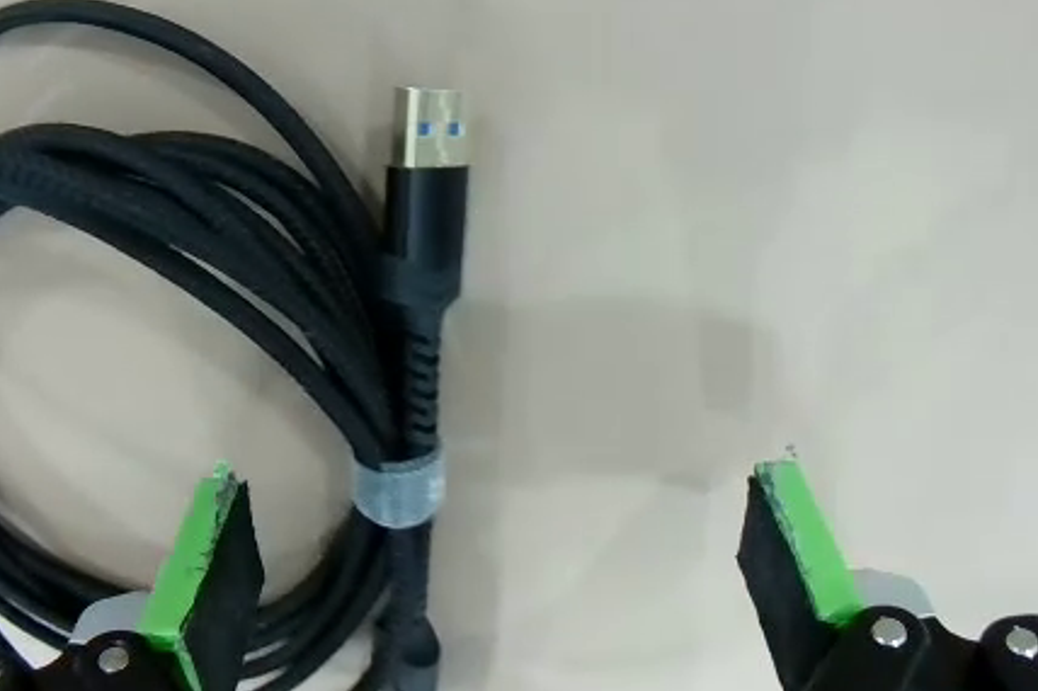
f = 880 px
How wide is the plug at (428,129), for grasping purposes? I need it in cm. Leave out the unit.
1.2

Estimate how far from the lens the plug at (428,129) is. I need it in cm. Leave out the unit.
13.4

